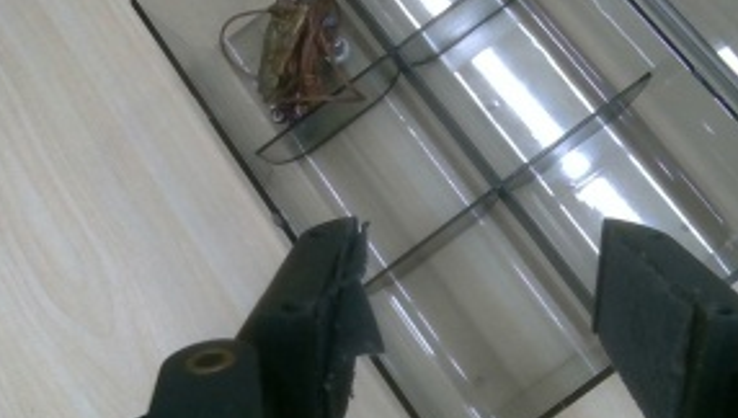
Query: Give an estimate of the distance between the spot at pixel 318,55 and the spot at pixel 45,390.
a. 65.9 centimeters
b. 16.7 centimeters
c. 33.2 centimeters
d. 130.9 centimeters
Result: b
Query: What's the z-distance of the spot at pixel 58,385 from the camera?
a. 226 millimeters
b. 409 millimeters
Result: a
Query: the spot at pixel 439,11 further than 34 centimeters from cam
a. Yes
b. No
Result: b
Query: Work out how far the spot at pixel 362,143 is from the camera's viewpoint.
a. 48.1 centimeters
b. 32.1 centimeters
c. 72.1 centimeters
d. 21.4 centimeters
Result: d
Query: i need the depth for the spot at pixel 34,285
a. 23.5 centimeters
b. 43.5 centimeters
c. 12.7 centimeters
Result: a
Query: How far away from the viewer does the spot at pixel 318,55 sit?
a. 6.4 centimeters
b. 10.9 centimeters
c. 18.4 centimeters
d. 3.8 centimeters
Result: c
